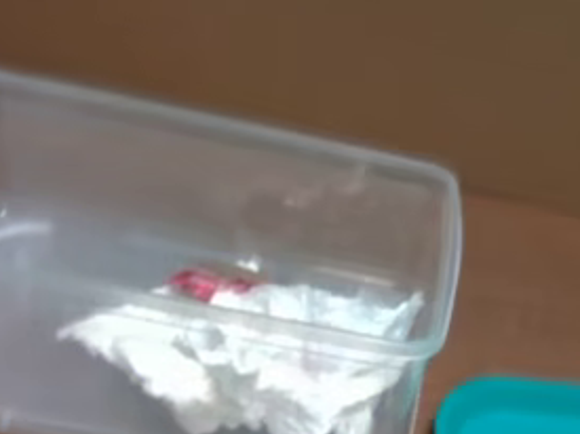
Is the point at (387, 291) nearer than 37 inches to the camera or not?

Yes

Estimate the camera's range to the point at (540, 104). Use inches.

23.0

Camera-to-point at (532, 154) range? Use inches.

24.0

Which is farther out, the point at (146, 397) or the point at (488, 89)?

point at (488, 89)

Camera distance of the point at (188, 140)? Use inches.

18.4

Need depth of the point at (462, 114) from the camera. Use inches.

23.8

